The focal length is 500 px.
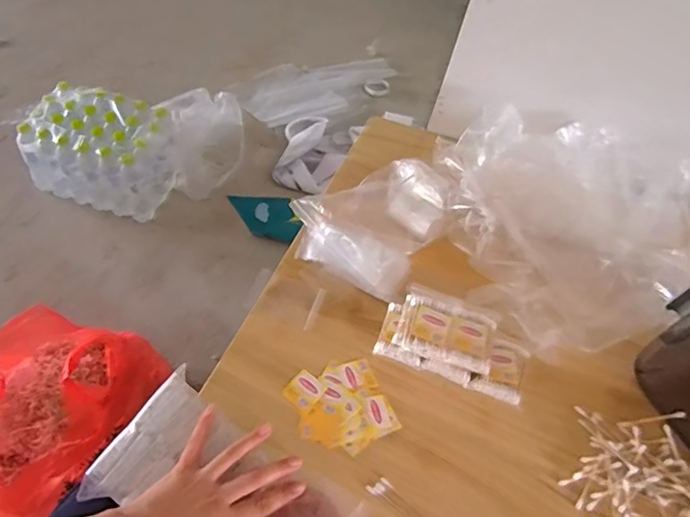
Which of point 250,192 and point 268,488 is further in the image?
point 250,192

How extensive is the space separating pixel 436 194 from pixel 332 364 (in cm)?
30.1

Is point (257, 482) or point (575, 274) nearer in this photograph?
point (257, 482)

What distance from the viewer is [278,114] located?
1751 mm

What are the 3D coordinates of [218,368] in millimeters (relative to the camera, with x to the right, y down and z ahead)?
(-167, 143, 641)

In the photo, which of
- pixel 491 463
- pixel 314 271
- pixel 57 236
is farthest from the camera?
pixel 57 236

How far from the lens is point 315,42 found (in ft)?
7.475

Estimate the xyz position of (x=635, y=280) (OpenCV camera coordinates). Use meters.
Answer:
(0.365, 0.027, 0.714)

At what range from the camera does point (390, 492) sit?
1.907ft

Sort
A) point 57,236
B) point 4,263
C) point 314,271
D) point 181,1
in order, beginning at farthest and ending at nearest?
1. point 181,1
2. point 57,236
3. point 4,263
4. point 314,271

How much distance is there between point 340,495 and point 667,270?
48.8 centimetres

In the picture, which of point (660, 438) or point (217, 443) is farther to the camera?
point (660, 438)

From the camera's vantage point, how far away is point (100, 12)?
191.8cm

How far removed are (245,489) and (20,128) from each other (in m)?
1.231

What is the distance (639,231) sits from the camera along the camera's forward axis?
74.3cm

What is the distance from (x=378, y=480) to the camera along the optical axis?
0.587m

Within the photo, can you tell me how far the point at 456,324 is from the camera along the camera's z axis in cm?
66.8

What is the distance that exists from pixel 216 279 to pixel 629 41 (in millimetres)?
1003

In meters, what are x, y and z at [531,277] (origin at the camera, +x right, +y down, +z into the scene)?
(0.247, 0.025, 0.736)

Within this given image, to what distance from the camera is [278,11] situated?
2309 millimetres

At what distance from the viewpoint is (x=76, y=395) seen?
0.805 m

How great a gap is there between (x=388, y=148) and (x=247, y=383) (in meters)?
0.483

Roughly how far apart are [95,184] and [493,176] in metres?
1.112
